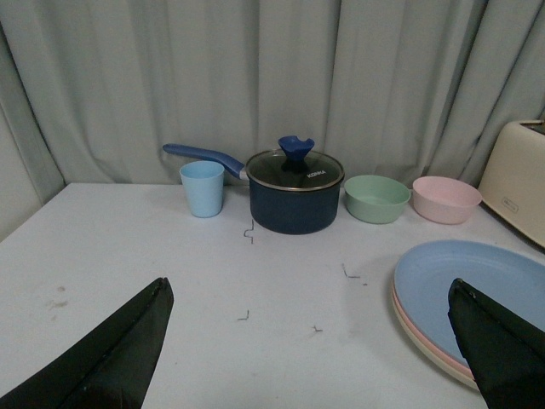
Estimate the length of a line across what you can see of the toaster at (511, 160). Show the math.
Real size ≈ 18.6 cm
Edge pixels: (511, 122), (511, 224)
Apparent size = 224 - 122 = 102 px
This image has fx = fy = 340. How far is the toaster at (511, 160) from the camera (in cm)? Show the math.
Depth = focal length × real size / apparent size = 340 × 18.6 / 102 = 62.0 cm
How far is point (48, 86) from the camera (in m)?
0.58
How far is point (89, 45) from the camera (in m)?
0.55
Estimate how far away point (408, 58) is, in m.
0.57
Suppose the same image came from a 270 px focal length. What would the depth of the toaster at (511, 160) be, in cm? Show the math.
Depth = focal length × real size / apparent size = 270 × 18.6 / 102 = 49.2 cm
